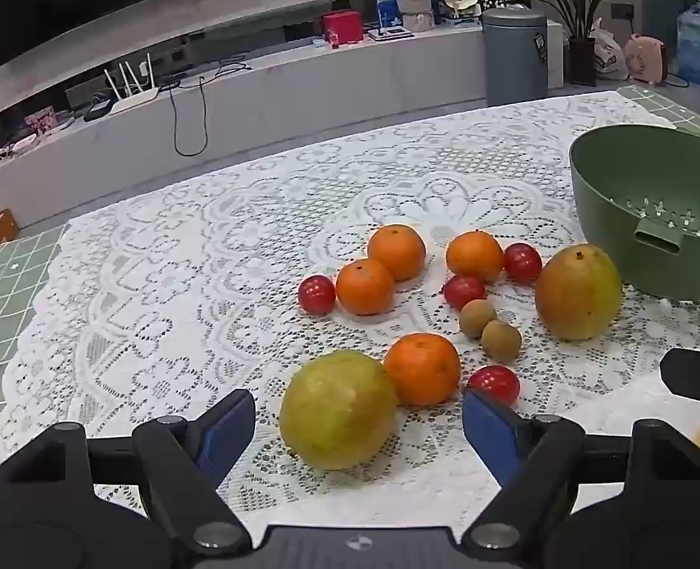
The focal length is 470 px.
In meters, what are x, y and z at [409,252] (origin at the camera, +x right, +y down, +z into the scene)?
(0.047, -0.026, 0.374)

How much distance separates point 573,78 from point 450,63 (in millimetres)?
671

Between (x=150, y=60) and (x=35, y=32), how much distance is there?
54.2cm

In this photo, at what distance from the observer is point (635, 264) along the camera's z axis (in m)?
0.300

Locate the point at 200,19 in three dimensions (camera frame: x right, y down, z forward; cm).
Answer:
(-61.3, -107.7, 165.0)

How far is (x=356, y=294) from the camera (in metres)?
0.349

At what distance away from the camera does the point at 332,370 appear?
253mm

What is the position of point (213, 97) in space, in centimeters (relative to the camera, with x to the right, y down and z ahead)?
(-51.3, -69.9, 162.7)

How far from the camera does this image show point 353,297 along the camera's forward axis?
0.351m

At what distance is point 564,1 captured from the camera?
5.655ft

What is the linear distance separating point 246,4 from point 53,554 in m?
2.027

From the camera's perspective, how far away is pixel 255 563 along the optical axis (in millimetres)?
55

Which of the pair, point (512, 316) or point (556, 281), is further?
point (512, 316)

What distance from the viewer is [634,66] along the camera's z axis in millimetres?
1888

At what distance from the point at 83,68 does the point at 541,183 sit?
1.942 m

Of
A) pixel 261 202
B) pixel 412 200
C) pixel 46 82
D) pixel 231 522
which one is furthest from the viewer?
pixel 46 82

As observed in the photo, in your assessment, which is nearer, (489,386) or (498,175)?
(489,386)

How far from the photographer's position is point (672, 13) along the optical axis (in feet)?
6.289

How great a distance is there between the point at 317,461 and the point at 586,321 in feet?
0.615

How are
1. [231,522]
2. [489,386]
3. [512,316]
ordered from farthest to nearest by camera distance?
[512,316] > [489,386] > [231,522]

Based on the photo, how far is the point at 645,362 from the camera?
0.925 ft

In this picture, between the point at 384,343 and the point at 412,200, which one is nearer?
the point at 384,343

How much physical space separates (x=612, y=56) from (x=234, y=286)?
225.8 cm
